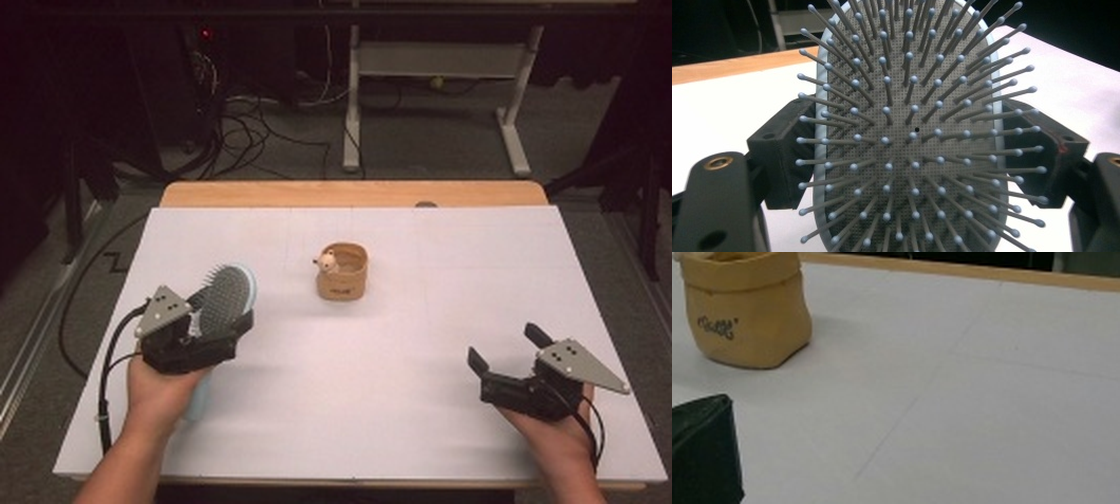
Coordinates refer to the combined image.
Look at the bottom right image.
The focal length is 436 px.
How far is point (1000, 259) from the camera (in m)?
1.753
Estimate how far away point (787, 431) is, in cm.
24.5
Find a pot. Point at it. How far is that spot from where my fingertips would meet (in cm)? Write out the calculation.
Where the fingertips would meet: pixel (949, 423), depth ≈ 11.2 cm
Pot: pixel (744, 300), depth ≈ 27.2 cm
Ahead = object depth − fingertip depth = 27.2 − 11.2 = 16.0 cm
Right of the fingertips ≈ -11.5 cm
Down from the fingertips ≈ -6.7 cm
Distance = √(ahead² + right² + down²) = √(16.0² + (-11.5)² + (-6.7)²) = 20.8 cm
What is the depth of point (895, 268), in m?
0.528
